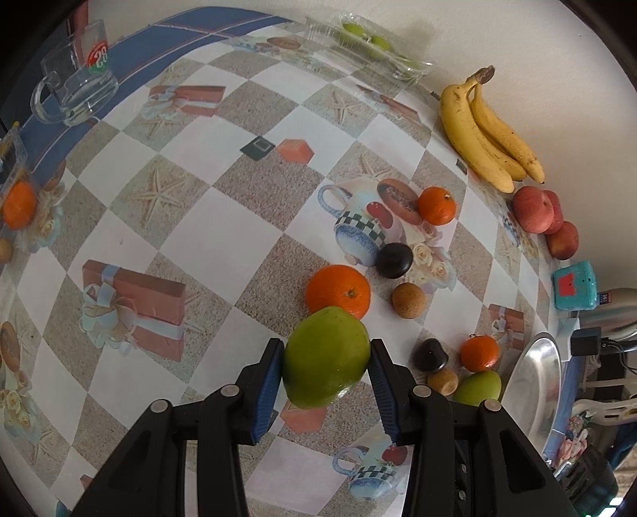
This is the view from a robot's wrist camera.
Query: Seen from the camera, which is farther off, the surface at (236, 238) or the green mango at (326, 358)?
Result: The surface at (236, 238), it's more distant.
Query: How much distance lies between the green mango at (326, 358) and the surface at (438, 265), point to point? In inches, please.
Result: About 6.0 in.
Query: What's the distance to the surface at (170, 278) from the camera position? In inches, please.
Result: Roughly 5.3 in.
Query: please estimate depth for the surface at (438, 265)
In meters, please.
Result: Close to 0.201 m.
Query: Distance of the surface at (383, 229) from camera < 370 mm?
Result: yep
